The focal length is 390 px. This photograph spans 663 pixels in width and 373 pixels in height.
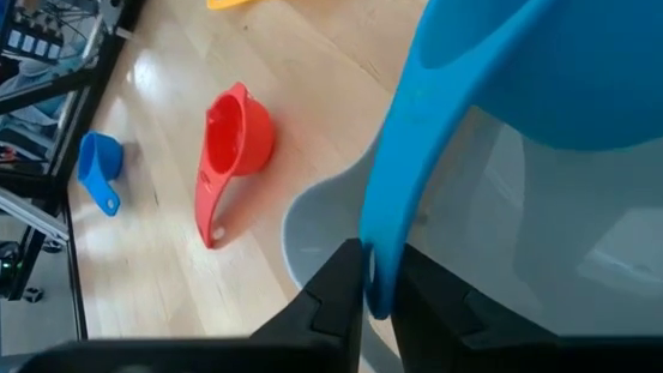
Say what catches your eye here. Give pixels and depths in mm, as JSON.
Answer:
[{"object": "bowl", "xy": [621, 227], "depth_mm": 134}]

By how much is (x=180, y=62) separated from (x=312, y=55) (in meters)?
0.217

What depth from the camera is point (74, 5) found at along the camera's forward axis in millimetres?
1683

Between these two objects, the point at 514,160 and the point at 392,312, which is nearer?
the point at 392,312

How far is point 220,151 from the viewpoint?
29.8 centimetres

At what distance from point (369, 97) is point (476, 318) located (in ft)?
0.601

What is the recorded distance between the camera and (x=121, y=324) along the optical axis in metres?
0.429

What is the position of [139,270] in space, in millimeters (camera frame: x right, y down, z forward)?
(-203, 89, 419)

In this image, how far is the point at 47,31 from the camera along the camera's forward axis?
1.726 m

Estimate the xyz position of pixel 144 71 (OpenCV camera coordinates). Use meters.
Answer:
(-0.235, -0.145, 0.496)

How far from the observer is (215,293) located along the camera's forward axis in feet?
1.021

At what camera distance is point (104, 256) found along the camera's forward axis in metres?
0.495

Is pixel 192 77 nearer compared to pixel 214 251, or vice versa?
pixel 214 251

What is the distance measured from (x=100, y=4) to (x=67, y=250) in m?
0.375

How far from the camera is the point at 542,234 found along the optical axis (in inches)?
6.01

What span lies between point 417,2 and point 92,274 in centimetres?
51.7

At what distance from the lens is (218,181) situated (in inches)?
11.04

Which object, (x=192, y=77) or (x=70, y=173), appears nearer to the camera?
(x=192, y=77)
